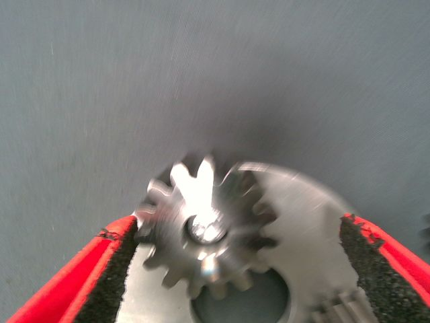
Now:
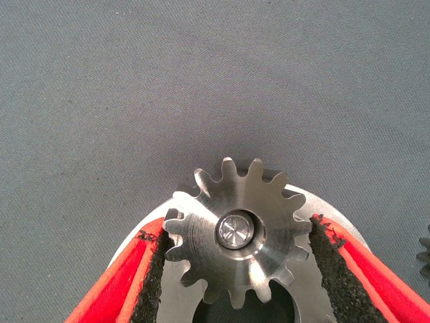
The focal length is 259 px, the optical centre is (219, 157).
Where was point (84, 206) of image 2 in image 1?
[85, 195]
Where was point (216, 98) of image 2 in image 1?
[203, 82]
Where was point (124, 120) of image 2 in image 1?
[113, 111]
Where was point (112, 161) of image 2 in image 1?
[106, 152]
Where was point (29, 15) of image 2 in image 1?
[9, 10]
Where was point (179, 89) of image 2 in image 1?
[165, 75]
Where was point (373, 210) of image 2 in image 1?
[373, 188]
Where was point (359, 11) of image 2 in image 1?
out of view
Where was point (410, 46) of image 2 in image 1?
out of view
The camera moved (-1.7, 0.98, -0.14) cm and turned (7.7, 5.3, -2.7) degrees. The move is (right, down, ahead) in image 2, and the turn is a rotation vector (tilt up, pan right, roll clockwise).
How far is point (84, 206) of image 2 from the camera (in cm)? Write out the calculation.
Match in image 1: (85, 195)
Lens distortion: small
Without the rotation = (85, 195) rotated by (-7.7, -5.3, 2.7) degrees = (46, 227)
Shift in x = 46 - 84 = -38 px
Pixels from centre = 46 - 219 = -173 px
Depth = (focal length * move right - pixels from centre * move ahead) / shift = (259 * (-1.7) - (-173) * (-0.14)) / (-38) = (-440.3 - 24.22) / (-38) = -464.52 / (-38) = 12.2 cm
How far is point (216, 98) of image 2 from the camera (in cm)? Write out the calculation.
Match in image 1: (203, 82)
Lens distortion: small
Without the rotation = (203, 82) rotated by (-7.7, -5.3, 2.7) degrees = (182, 117)
Shift in x = 182 - 216 = -34 px
Pixels from centre = 182 - 219 = -37 px
Depth = (focal length * move right - pixels from centre * move ahead) / shift = (259 * (-1.7) - (-37) * (-0.14)) / (-34) = (-440.3 - 5.18) / (-34) = -445.48 / (-34) = 13.1 cm
